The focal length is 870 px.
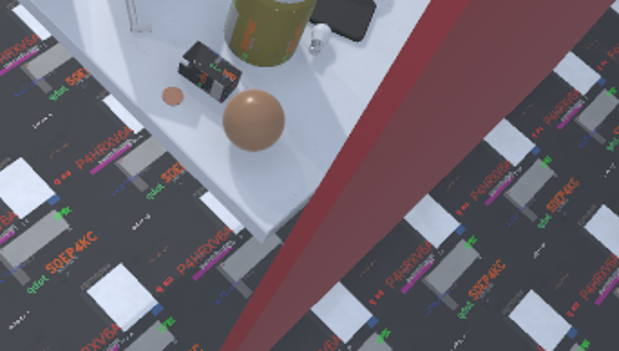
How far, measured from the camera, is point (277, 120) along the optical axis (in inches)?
35.54

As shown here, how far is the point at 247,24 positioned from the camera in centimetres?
93.7

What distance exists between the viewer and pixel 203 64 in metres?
0.942

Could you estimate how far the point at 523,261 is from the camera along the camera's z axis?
2087mm
